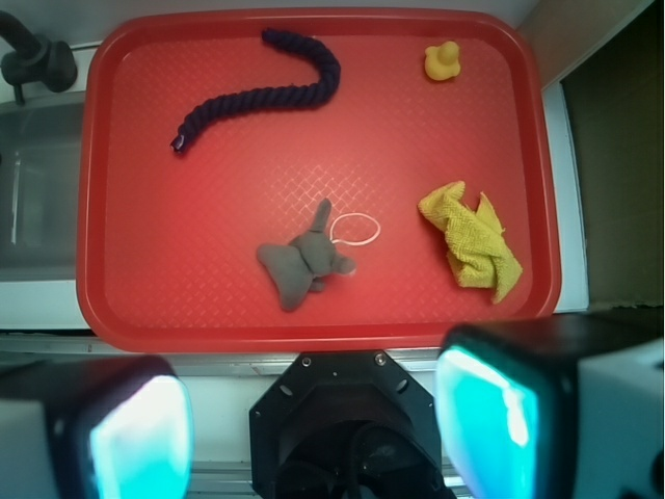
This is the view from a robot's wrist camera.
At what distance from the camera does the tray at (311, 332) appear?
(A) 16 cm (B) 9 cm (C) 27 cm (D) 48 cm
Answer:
C
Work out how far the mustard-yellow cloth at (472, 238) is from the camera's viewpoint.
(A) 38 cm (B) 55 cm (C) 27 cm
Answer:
C
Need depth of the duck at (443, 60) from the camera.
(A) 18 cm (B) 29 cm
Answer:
B
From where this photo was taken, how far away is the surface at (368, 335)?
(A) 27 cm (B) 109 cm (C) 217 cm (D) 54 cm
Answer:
A
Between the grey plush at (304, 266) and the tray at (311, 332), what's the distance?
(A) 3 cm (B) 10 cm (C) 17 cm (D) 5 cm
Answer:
D
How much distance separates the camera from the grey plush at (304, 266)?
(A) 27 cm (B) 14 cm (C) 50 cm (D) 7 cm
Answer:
A
